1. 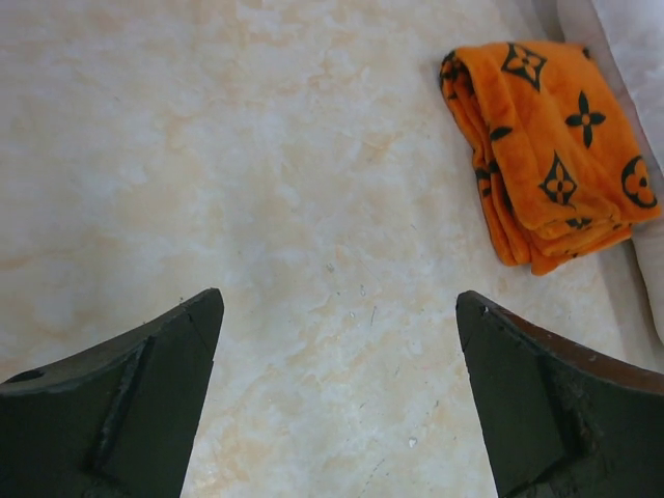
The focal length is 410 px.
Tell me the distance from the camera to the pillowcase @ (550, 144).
I'd estimate 42 centimetres.
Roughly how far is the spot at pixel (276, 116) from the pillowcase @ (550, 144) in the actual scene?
That's roughly 28 centimetres.
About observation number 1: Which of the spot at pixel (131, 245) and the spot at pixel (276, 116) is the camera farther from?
The farther one is the spot at pixel (276, 116).
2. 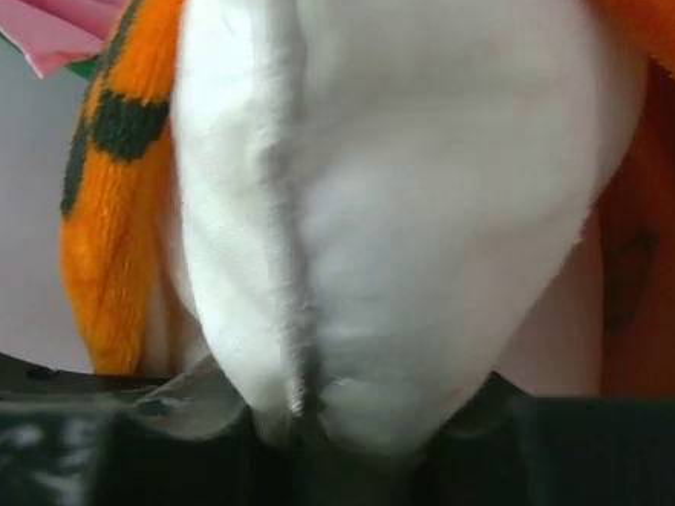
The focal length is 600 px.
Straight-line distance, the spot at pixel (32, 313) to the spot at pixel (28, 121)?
My estimate is 22 centimetres.
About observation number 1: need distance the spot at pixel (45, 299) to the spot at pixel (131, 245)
Close to 7 centimetres.
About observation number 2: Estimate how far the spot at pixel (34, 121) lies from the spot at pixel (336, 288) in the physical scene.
roughly 74 centimetres
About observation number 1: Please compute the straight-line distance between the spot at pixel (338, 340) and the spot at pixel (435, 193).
~19 centimetres
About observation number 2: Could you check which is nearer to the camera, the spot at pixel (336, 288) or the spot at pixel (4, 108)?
The spot at pixel (336, 288), by the look of it.
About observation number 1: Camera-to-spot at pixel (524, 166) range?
It's roughly 41 centimetres from the lens.
